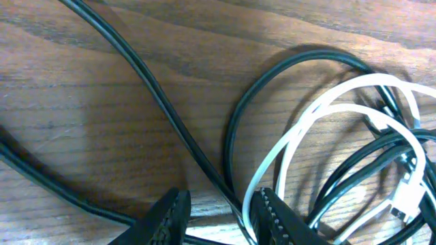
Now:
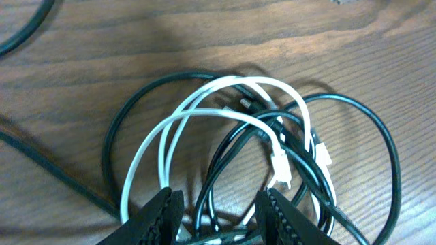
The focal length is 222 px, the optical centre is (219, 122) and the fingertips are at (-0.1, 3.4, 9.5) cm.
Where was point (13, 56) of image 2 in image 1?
out of view
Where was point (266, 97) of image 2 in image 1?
[414, 112]
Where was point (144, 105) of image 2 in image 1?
[278, 81]
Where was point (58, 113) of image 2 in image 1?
[186, 61]
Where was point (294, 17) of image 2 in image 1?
out of view
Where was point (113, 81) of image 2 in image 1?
[254, 41]
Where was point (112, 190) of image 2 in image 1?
[227, 171]
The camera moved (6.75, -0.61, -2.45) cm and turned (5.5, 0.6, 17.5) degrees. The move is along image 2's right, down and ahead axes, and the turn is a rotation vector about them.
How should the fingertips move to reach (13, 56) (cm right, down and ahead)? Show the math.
Same point in image 1: out of view, so can't triangulate
Depth by eye ≈ 11.7 cm
Right of the camera = (x − centre x) × depth / focal length = (13 − 219) × 11.7 / 222 = -10.9 cm
Down from the camera = (y − centre y) × depth / focal length = (56 − 122) × 11.7 / 222 = -3.5 cm
Offset = (right, down, depth) − fingertips = (-10.9, -3.5, 11.7) − (-0.1, 3.4, 9.5) = (-10.8, -6.9, 2.2) cm
Would the fingertips close on that exact spot? no
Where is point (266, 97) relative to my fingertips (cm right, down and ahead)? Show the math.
Same point in image 1: (414, 112)
Lens distortion: small
Corrected for the turn = (414, 112) rotated by (-5.5, -0.6, -17.5) degrees = (399, 76)
Parallax in x = 399 − 266 = 133 px
Pixels from centre = 399 − 219 = 180 px
Depth = (focal length × move right − pixels from centre × move ahead) / parallax = (222 × 6.75 − 180 × (-2.45)) / 133 = (1498.5 − (-441)) / 133 = 1939.5 / 133 = 14.6 cm
Right of the camera = (x − centre x) × depth / focal length = (266 − 219) × 14.6 / 222 = 3.1 cm
Down from the camera = (y − centre y) × depth / focal length = (97 − 122) × 14.6 / 222 = -1.6 cm
Offset = (right, down, depth) − fingertips = (3.1, -1.6, 14.6) − (-0.1, 3.4, 9.5) = (3.2, -5.0, 5.1) cm
Would the fingertips close on that exact spot? no
